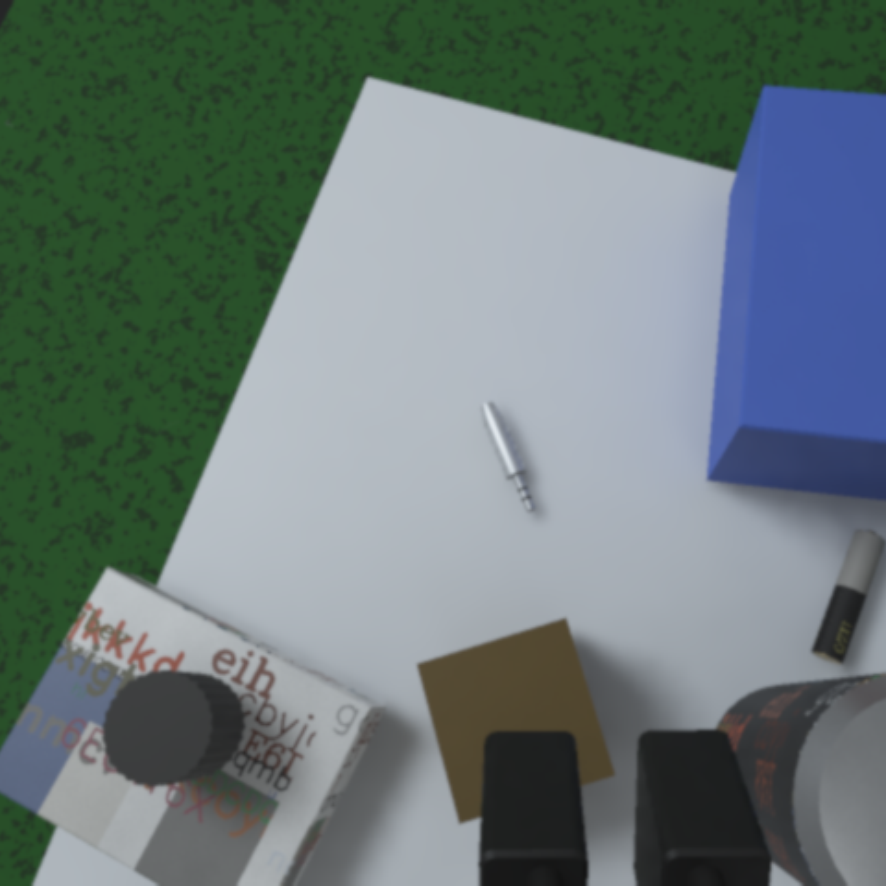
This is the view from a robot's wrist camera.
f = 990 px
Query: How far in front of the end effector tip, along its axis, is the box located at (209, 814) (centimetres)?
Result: approximately 15.5 cm
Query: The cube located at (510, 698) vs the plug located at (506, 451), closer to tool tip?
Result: the cube
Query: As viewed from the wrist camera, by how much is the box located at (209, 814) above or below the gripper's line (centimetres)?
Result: down: 12.6 cm
